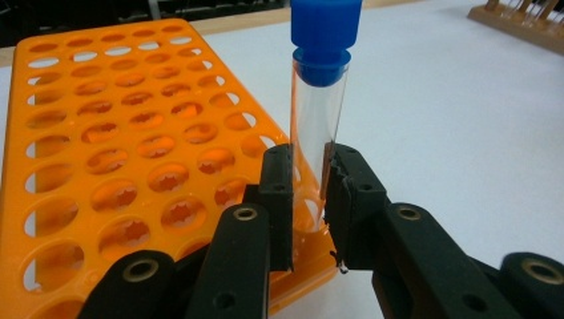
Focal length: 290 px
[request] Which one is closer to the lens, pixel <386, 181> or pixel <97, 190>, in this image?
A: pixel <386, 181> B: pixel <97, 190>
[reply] B
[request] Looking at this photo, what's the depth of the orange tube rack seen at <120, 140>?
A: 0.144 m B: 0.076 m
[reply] A
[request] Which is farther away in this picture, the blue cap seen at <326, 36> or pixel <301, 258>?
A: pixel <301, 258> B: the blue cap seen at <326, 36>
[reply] A
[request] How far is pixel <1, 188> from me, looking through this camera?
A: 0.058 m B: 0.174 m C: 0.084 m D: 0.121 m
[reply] D
